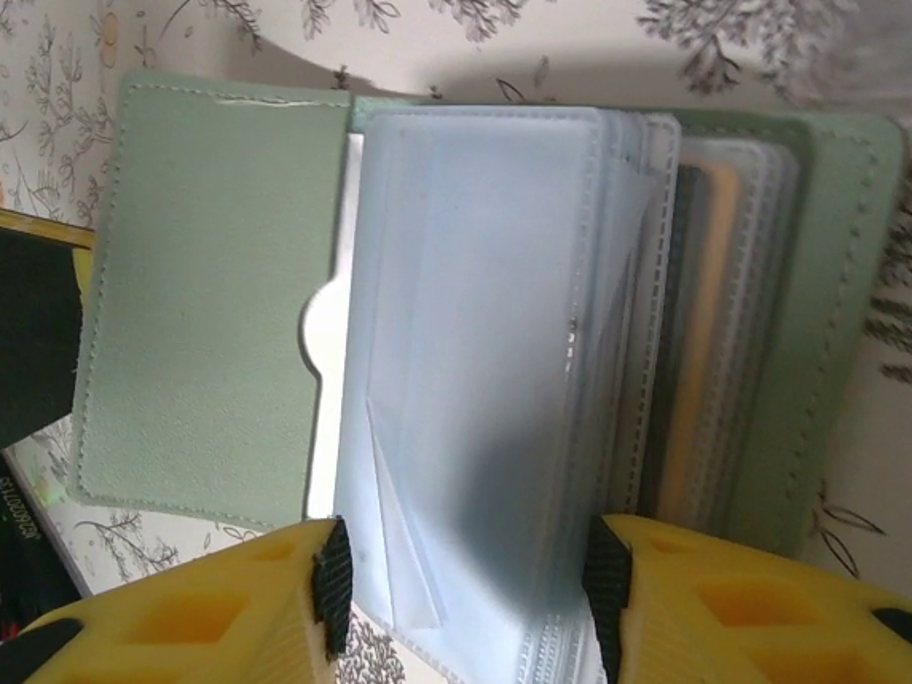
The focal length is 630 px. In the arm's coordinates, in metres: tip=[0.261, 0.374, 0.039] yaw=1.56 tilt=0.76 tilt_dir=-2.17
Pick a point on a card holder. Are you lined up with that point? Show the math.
Card holder: pixel (498, 236)
Where the gripper would land if lowered straight down: (500, 529)
Error right in the image ≈ 0.001 m
Error up in the image ≈ 0.046 m
Image right, in the arm's axes = (cos(yaw), sin(yaw)) = (cos(1.56), sin(1.56)) = (0.011, 1.000)
Image up, in the arm's axes = (-sin(yaw), cos(yaw)) = (-1.000, 0.011)
Move = error right · image right + error up · image up = 0.001 · (0.011, 1.000) + 0.046 · (-1.000, 0.011) = (-0.046, 0.002) m
Target = tip + move = (0.261, 0.374) + (-0.046, 0.002) = (0.215, 0.376) m
Distance to move = √((-0.046)² + 0.002²) = 0.046 m
Lined up (within 0.02 m)? 0.046 ≥ 0.02, so no
